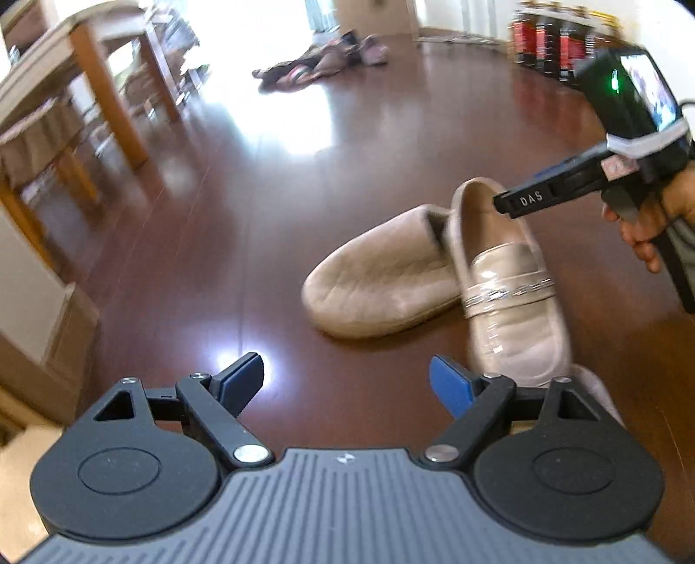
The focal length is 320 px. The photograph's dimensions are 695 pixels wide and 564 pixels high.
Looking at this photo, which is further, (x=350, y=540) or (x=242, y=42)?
(x=242, y=42)

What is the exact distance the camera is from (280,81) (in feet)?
4.27

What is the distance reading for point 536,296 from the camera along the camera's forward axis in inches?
9.52

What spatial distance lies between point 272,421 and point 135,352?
250 mm

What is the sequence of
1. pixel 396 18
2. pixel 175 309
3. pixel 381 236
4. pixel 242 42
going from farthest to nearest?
1. pixel 242 42
2. pixel 396 18
3. pixel 175 309
4. pixel 381 236

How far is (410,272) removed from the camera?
1.134ft

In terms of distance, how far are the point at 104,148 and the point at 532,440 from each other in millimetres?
2323

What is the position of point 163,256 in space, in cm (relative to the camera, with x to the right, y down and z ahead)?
(-34.3, -5.4, 52.6)

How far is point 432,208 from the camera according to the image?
1.129 ft

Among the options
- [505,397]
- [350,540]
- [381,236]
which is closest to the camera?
[350,540]

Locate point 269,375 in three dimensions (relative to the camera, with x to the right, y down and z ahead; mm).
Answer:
(-87, 97, 334)

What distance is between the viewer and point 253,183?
63.2 centimetres

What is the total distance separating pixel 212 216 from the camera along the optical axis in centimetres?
58.1

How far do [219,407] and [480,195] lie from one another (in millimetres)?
304

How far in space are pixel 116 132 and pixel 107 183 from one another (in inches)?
8.58

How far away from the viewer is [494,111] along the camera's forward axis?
0.71 metres

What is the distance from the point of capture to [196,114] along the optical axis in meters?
1.33

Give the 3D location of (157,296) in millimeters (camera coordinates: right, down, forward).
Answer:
(-310, 17, 457)

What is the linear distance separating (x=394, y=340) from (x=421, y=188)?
289 mm

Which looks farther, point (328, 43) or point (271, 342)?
point (328, 43)

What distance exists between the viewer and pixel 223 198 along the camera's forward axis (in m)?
0.62

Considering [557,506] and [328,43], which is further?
[328,43]

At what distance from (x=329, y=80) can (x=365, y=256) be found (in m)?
1.18
